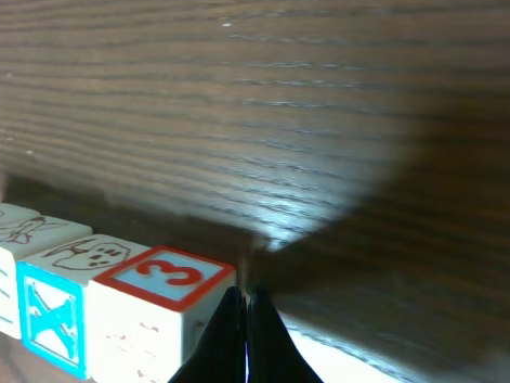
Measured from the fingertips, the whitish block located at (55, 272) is 5 cm away.
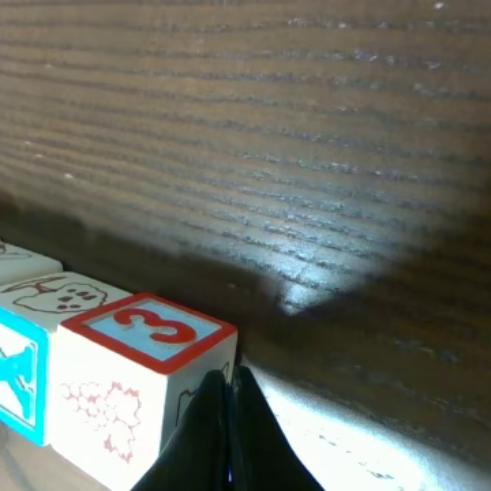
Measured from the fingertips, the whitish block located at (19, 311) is 5 cm away.
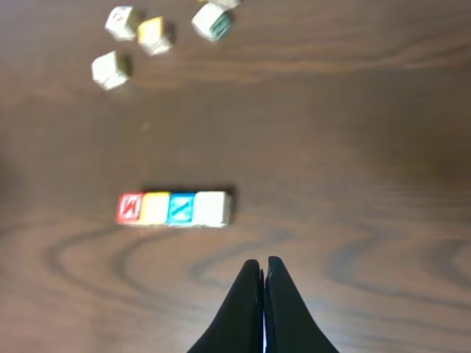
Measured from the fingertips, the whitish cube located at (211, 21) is 39 cm away.
